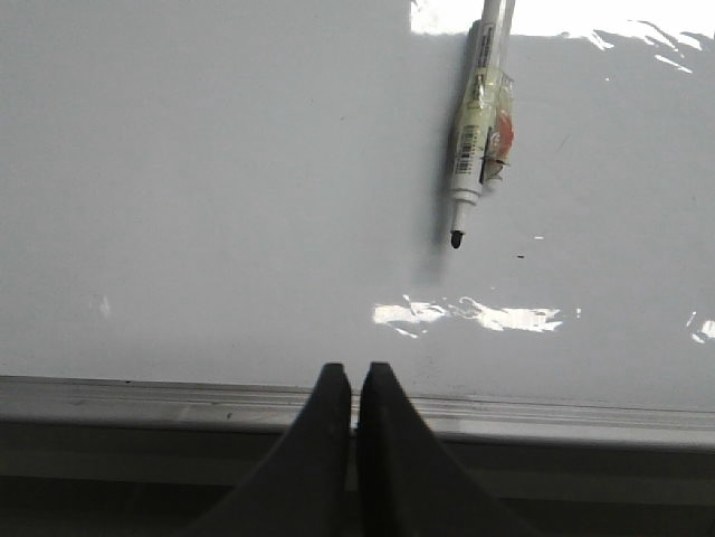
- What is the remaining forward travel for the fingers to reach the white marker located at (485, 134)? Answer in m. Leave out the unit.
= 0.160
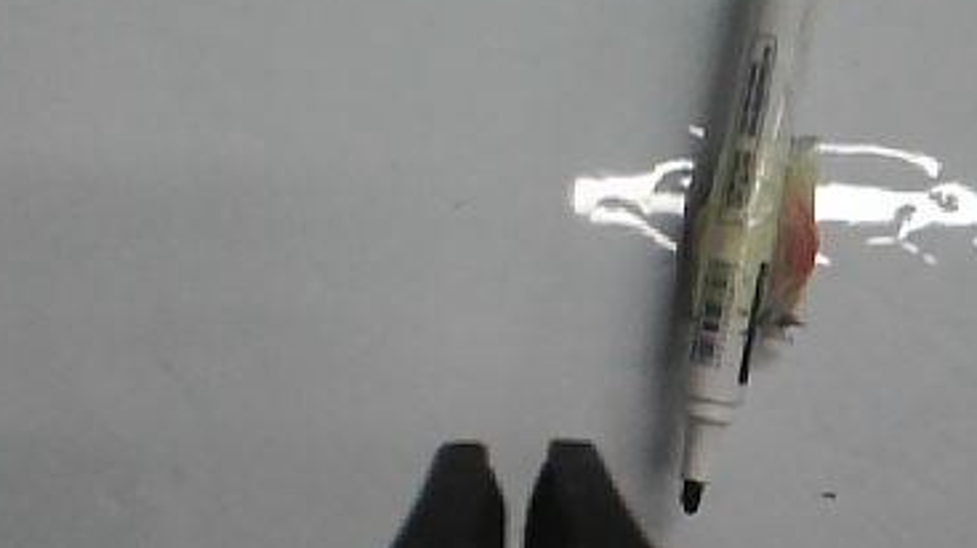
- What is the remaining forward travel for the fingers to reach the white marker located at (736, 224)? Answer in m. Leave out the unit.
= 0.172
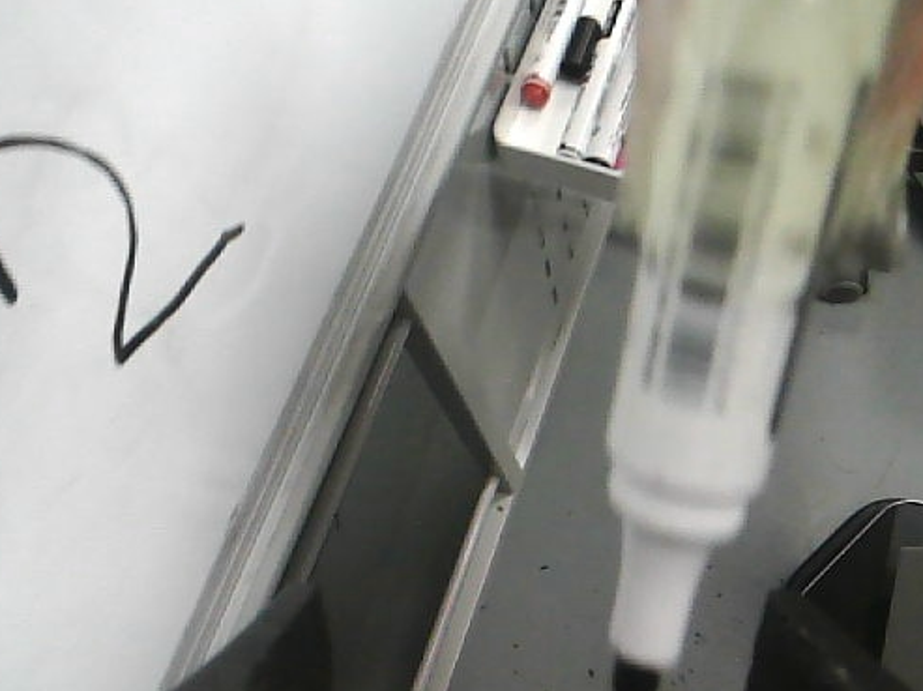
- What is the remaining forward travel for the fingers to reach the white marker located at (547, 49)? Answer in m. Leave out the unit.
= 0.432
